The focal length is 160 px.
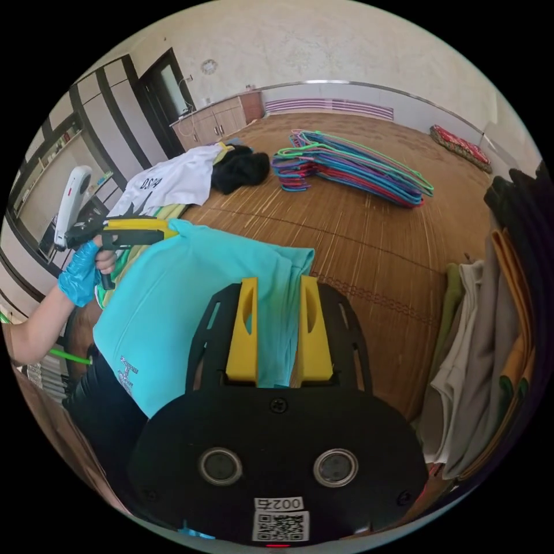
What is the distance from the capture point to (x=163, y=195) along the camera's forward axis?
0.399 meters

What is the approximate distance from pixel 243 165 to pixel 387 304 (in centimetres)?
51.0

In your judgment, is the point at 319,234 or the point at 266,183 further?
the point at 266,183

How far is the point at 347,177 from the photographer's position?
36.1 centimetres

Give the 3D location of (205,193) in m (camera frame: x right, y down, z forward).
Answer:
(-0.242, -0.284, 0.453)

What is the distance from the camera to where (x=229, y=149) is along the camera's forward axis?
51.7 centimetres

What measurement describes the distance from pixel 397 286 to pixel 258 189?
435mm

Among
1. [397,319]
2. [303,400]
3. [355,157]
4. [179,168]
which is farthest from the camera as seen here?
[179,168]

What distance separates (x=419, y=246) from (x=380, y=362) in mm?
261

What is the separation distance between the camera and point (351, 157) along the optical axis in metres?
0.290

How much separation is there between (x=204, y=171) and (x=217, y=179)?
0.244 ft

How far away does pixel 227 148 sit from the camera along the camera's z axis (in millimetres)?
506

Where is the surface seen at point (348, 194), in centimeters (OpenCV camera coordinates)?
(18.2, -22.8, 37.2)

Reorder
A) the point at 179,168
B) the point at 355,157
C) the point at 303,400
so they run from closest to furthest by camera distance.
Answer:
the point at 303,400 → the point at 355,157 → the point at 179,168

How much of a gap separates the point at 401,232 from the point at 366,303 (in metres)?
0.201

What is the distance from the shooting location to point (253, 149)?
2.241ft

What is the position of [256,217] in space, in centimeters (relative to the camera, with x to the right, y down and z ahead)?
(-5.6, -15.2, 37.3)

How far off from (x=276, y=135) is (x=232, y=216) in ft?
2.715

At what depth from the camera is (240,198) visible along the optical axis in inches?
16.89

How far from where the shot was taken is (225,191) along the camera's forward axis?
0.449m

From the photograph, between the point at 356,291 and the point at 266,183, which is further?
the point at 266,183

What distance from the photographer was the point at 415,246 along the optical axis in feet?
0.888

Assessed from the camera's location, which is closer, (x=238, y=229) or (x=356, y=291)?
(x=356, y=291)
